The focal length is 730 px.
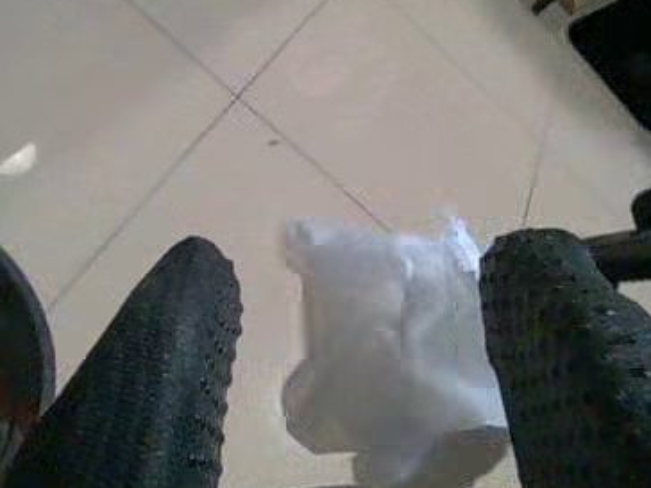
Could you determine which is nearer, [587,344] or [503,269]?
[587,344]

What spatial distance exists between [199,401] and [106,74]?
90.8cm

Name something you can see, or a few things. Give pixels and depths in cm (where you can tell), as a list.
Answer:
- wad (394, 351)
- bin (0, 308): 50.0 cm

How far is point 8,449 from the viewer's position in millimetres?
489

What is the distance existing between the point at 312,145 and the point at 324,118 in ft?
0.224

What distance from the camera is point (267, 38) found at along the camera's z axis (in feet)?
3.700

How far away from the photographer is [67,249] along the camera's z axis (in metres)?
0.790

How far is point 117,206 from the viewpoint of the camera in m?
0.843

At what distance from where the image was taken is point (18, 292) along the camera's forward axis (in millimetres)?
484

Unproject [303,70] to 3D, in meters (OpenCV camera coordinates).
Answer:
(-0.037, -0.277, 1.143)

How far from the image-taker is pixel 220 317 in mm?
85

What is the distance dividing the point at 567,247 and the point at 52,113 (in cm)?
84.4

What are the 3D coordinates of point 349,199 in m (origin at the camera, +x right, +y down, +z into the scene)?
(0.034, -0.066, 1.065)

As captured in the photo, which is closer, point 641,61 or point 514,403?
point 514,403

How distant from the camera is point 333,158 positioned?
108.8cm

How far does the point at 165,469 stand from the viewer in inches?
2.45

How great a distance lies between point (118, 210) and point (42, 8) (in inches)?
11.43

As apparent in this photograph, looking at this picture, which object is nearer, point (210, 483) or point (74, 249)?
point (210, 483)
